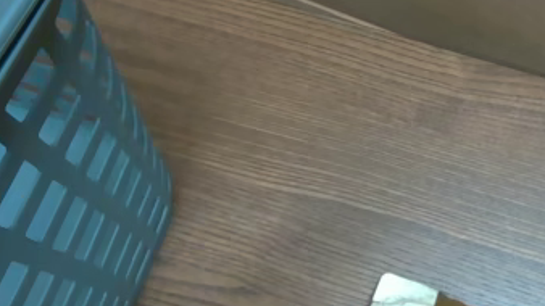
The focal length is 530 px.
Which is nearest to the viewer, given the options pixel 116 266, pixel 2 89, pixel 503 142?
pixel 2 89

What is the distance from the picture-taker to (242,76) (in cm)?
48.1

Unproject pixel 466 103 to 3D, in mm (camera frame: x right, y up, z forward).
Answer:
(169, 43, 438)

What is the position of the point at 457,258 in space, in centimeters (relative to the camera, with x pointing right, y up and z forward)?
(14.3, -8.2, 38.7)

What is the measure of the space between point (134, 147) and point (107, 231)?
0.157ft

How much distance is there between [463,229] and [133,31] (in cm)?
34.7

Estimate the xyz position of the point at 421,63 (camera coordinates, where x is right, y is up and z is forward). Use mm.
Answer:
(134, 81, 461)

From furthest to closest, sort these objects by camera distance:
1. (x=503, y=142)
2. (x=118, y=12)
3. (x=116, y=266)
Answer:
(x=118, y=12) > (x=503, y=142) > (x=116, y=266)

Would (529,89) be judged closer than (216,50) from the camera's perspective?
Yes

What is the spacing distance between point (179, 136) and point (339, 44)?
0.163 meters

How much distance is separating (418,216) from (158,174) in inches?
7.77

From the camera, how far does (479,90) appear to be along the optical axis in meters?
0.442

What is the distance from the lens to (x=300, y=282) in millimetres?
398

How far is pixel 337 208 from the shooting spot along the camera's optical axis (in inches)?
16.43

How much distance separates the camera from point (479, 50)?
0.459 m

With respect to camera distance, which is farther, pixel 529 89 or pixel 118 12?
pixel 118 12

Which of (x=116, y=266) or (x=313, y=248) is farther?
(x=313, y=248)

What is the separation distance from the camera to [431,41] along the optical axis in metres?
0.482

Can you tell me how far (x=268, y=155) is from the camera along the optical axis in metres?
0.446

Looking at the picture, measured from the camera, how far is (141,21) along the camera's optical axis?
52.0 cm

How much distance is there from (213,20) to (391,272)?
28.5 centimetres

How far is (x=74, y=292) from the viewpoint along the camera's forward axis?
0.928 feet

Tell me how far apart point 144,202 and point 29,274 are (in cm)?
10.8
